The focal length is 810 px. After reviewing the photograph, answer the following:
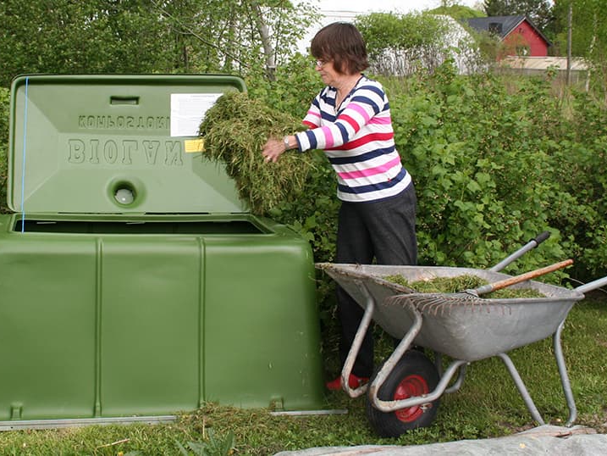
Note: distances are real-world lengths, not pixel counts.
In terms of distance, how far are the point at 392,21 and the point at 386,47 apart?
15.9 feet

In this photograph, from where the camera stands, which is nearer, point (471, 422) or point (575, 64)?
point (471, 422)

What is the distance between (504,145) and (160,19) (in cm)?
720

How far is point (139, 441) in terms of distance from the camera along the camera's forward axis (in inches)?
129

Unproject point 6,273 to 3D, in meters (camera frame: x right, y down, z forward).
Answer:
(-1.24, 0.19, 3.36)

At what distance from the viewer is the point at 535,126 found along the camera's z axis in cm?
651

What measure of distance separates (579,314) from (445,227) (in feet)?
6.64

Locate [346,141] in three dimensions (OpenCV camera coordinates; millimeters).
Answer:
(182, -363, 3436)

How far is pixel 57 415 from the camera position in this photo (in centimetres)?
342

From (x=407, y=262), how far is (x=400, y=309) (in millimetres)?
594

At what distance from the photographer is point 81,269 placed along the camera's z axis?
3.42 m

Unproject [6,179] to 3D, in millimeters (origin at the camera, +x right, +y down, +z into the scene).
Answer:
(-1683, -276, 4563)

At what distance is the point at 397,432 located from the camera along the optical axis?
346 centimetres

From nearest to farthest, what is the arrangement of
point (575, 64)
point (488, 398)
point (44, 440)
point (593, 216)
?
point (44, 440), point (488, 398), point (593, 216), point (575, 64)

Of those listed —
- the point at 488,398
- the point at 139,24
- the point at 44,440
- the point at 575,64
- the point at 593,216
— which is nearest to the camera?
the point at 44,440

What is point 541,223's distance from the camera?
4.96 meters

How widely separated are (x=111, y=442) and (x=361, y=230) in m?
1.48

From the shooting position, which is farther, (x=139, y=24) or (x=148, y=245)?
(x=139, y=24)

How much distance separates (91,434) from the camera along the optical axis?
11.0 feet

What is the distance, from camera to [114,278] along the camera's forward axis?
3.44 metres

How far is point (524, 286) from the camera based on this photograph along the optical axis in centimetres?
382

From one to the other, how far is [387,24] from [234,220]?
105ft

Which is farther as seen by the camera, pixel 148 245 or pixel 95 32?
pixel 95 32
